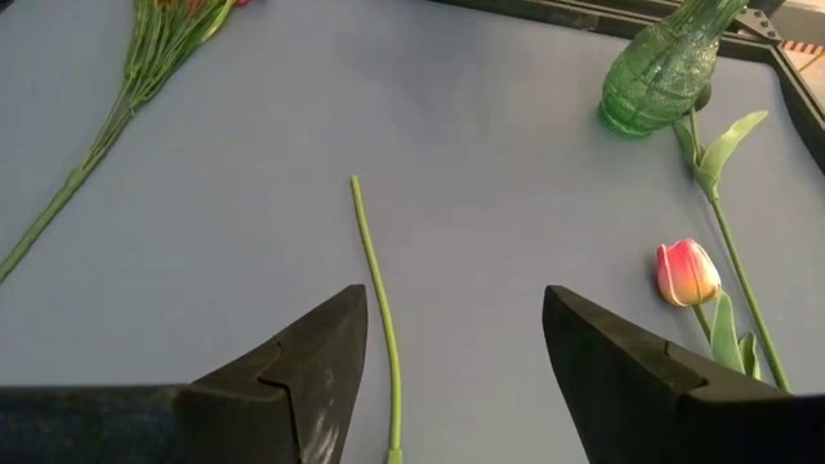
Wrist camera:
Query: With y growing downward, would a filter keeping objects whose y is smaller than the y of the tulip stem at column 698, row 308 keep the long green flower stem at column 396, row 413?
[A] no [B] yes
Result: A
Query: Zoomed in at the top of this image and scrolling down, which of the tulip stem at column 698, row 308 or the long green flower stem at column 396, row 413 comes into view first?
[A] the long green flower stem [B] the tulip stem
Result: B
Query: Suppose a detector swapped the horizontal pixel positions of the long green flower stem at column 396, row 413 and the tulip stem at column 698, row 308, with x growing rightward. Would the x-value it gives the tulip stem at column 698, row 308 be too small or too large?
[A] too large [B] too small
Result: B
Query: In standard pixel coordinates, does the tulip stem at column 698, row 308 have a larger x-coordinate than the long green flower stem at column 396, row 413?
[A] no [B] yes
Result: B
